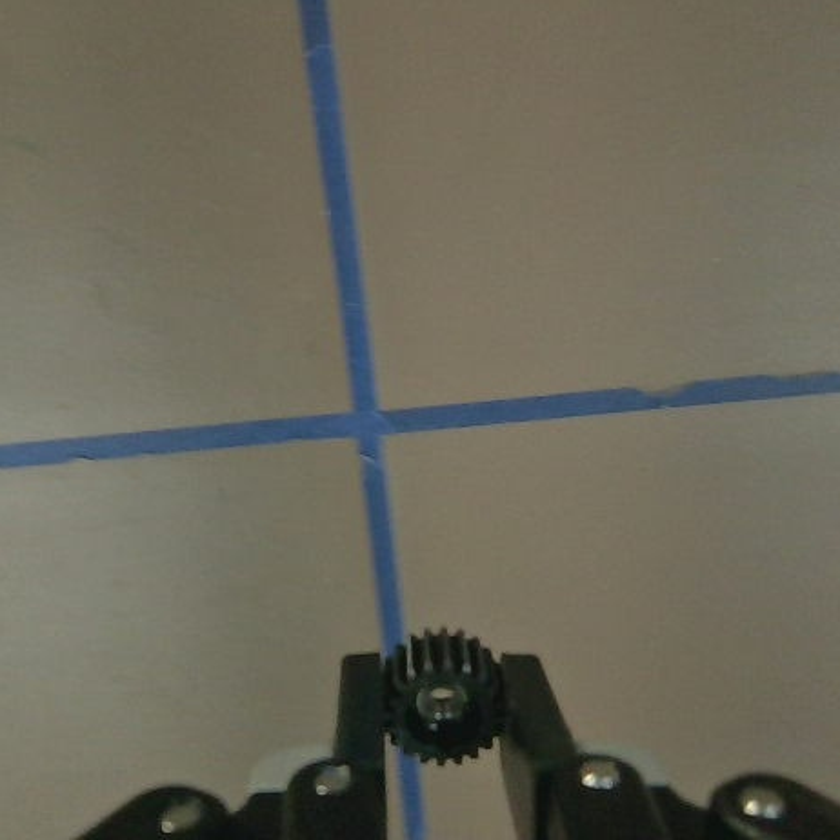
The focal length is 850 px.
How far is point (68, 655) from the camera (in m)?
0.363
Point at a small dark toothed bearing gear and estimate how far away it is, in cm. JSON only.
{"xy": [444, 695], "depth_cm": 14.0}
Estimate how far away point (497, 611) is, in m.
0.358
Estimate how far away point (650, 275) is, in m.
0.317
